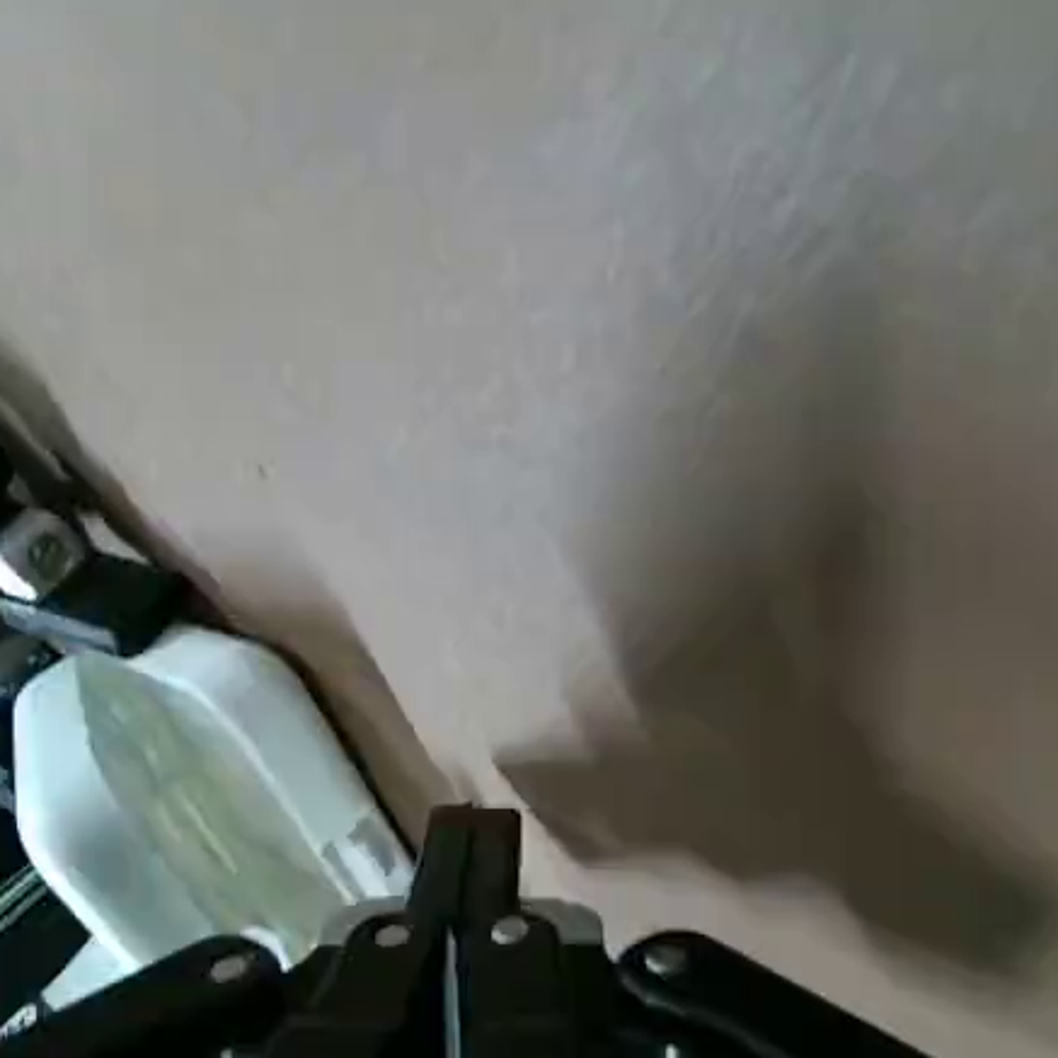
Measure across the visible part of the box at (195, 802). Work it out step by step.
Physical size ~ 6.7 cm
Endpoints: (20, 834), (358, 774)
Size in the image = sqrt((358 - 20)**2 + (834 - 774)**2) = 343 px
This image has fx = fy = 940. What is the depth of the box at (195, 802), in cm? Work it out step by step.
Depth = focal length * physical size / size in the image = 940 * 6.7 / 343 = 18.4 cm
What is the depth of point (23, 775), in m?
0.189
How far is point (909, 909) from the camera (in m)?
0.105
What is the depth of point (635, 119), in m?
0.070
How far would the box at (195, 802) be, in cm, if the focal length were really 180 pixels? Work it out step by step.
Depth = focal length * physical size / size in the image = 180 * 6.7 / 343 = 3.5 cm
